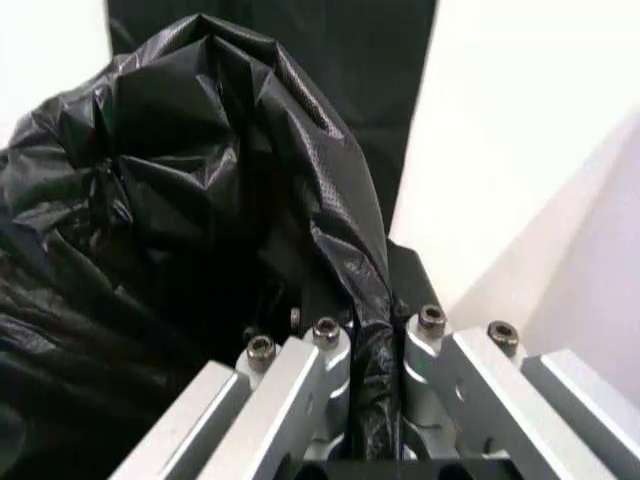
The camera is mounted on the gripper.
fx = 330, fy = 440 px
How do the point at (181, 54) and the point at (425, 31) compare, which is closer to the camera? Of the two, the point at (181, 54) and the point at (425, 31), the one nearest the camera is the point at (181, 54).
How do the point at (318, 196) and the point at (255, 231) compare, which is closer to the camera? Of the two, the point at (318, 196) and the point at (255, 231), the one nearest the camera is the point at (318, 196).
Looking at this photo, what's the depth of the point at (112, 236)? The point at (112, 236) appears at a camera distance of 0.146 metres.
Tell me if the point at (39, 223) is beyond 0.06 metres from the camera. Yes
depth of the point at (68, 299) The camera is separated from the point at (68, 299) by 0.143 metres.
